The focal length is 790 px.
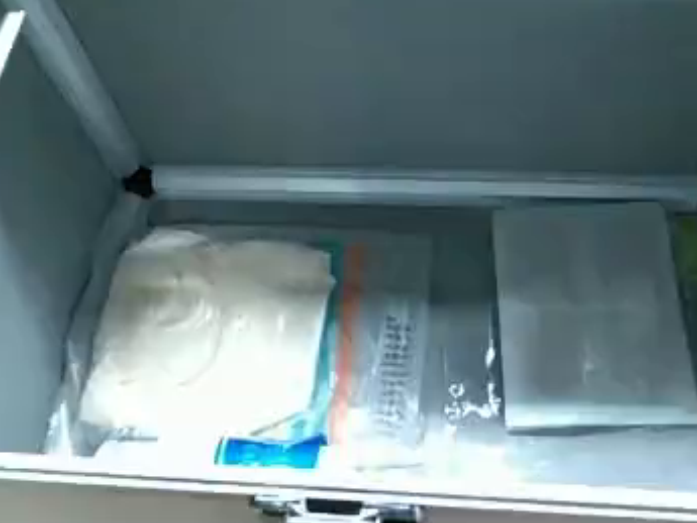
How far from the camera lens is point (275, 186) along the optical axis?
32.3cm

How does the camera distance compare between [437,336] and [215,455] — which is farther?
[437,336]

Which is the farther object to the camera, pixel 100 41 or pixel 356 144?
pixel 356 144

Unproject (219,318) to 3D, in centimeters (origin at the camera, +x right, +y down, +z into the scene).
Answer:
(-4.8, 2.1, 29.3)

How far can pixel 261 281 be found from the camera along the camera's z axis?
0.30 metres

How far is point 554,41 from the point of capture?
246mm

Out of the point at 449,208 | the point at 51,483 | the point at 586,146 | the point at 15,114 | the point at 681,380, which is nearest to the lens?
the point at 51,483

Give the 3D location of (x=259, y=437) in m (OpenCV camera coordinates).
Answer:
(-0.030, 0.061, 0.269)

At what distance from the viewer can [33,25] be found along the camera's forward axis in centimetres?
25.1

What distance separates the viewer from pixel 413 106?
27.9 centimetres

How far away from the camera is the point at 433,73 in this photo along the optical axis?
0.26 meters

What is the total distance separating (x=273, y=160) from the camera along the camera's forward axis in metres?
0.32

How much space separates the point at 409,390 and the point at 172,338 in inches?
3.50

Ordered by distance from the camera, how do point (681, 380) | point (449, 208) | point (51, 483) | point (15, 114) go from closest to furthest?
point (51, 483)
point (15, 114)
point (681, 380)
point (449, 208)

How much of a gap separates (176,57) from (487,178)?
0.12 m

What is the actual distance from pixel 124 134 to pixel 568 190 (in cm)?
17.4

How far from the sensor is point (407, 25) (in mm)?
247

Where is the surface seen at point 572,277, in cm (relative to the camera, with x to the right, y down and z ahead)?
(8.3, 0.6, 28.6)

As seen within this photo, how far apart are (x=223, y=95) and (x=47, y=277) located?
8.8 centimetres

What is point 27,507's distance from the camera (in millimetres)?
184

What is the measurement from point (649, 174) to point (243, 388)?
6.83 inches

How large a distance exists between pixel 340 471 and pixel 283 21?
148 mm
